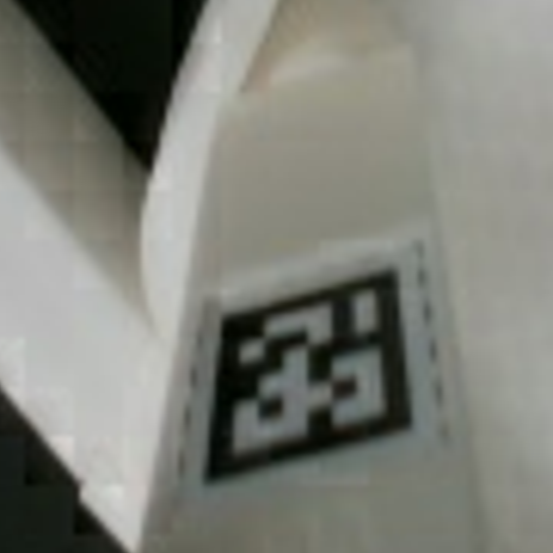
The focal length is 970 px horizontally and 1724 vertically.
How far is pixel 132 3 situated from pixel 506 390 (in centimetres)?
8.3

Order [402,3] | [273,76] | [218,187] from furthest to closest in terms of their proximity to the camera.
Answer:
[402,3]
[273,76]
[218,187]

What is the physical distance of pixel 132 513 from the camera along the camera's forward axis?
169 millimetres

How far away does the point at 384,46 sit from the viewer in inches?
6.27

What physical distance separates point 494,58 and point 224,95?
0.180ft

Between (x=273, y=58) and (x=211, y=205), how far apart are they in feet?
0.110

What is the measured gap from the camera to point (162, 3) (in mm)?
176

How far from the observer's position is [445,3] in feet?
0.565

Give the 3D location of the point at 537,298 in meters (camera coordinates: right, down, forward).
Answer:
(0.049, 0.002, 0.185)

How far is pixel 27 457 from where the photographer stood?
0.200 m

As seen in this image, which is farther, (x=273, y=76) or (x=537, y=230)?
(x=537, y=230)

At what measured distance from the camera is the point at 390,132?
126mm

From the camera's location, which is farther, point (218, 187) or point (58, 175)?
point (58, 175)

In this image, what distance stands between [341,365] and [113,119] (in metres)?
0.092

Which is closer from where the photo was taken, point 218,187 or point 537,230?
point 218,187

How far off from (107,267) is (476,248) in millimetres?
69

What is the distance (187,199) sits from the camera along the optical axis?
0.495ft

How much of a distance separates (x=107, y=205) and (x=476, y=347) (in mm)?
72

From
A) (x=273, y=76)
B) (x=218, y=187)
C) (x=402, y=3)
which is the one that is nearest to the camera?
(x=218, y=187)

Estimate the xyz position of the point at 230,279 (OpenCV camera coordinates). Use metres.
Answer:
(-0.005, 0.000, 0.113)

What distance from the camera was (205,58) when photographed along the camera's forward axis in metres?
0.148

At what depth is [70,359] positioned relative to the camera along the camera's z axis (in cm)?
16.3

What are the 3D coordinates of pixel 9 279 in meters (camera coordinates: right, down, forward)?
(-0.044, 0.000, 0.160)
